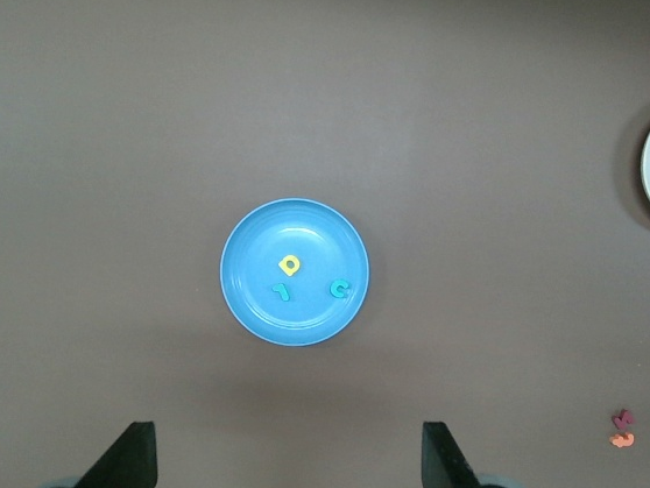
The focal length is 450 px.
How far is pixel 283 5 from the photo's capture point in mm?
607

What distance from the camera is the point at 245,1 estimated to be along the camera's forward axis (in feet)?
1.985

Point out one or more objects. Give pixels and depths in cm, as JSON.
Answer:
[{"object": "blue plate", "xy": [296, 273], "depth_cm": 61.4}]

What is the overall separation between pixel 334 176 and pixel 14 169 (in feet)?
1.424

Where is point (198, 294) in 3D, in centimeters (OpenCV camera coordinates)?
(-17.5, 7.0, 61.9)

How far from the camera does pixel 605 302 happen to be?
63.7cm

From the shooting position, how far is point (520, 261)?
0.630 metres

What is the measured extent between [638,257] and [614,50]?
0.940 feet

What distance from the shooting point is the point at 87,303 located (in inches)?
24.19

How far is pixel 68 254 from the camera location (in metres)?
0.611

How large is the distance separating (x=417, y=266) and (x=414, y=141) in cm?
17.0

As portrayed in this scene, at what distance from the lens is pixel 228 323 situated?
621 mm

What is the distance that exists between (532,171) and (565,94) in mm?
112

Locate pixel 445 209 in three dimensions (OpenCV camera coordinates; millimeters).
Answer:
(165, -47, 624)

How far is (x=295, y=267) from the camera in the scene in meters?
0.612
